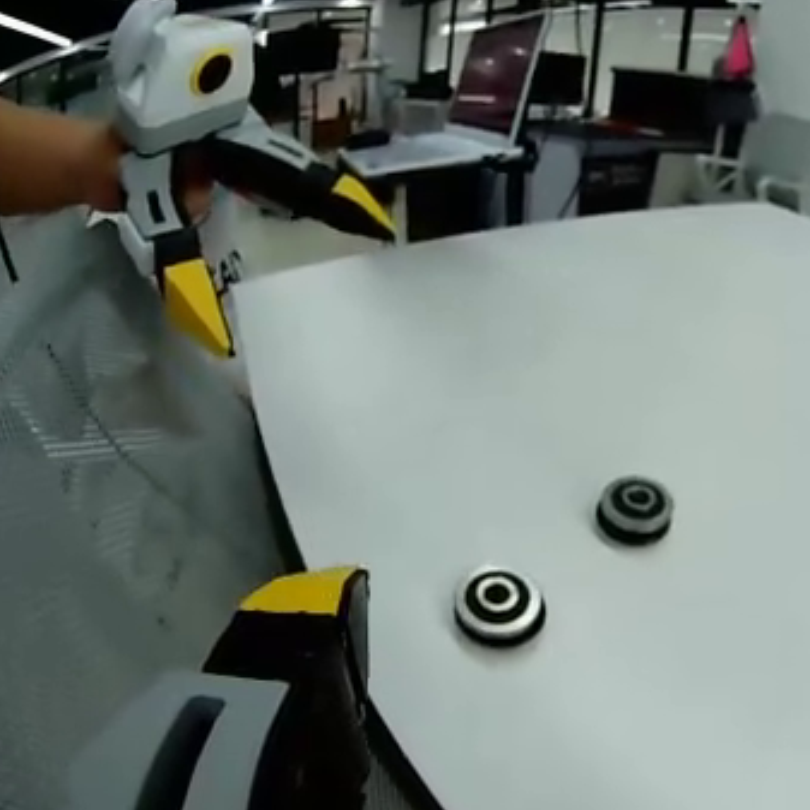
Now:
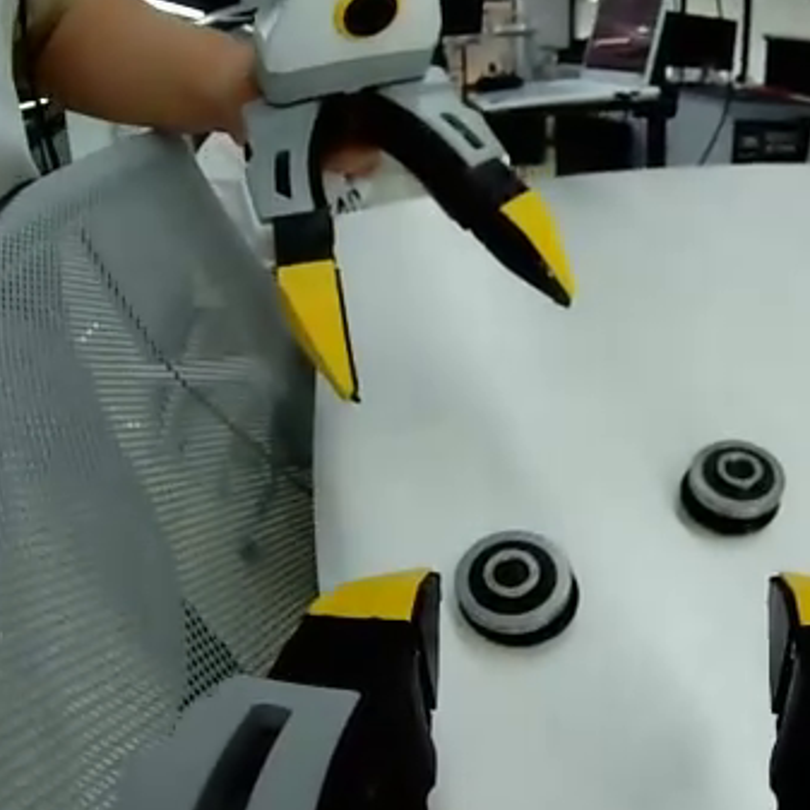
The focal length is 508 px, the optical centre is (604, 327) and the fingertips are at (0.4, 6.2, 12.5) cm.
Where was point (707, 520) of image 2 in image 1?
[620, 536]
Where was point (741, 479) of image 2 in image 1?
[641, 504]
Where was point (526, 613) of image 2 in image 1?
[511, 622]
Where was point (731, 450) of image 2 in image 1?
[631, 484]
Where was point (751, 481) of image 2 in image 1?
[648, 505]
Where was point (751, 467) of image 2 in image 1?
[647, 495]
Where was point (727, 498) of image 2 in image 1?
[632, 519]
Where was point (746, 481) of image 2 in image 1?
[645, 506]
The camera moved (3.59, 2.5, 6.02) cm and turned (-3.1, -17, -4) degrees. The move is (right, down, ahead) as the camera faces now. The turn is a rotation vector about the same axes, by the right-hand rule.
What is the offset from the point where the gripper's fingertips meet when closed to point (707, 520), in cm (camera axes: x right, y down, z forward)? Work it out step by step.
In image 1: (620, 536)
Lens distortion: too large to triangulate
Depth: about 19.4 cm
Right of the camera: about 4.2 cm
Down from the camera: about 7.9 cm
From the fingertips = (right, down, depth) - fingertips = (4.2, 7.9, 19.4) - (0.4, 6.2, 12.5) = (3.8, 1.7, 6.9) cm
Between the fingers? no
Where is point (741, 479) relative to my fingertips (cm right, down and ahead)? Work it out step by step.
In image 1: (641, 504)
Lens distortion: too large to triangulate
Depth: about 20.0 cm
Right of the camera: about 5.7 cm
Down from the camera: about 6.4 cm
From the fingertips = (right, down, depth) - fingertips = (5.7, 6.4, 20.0) - (0.4, 6.2, 12.5) = (5.3, 0.2, 7.5) cm
Between the fingers? no
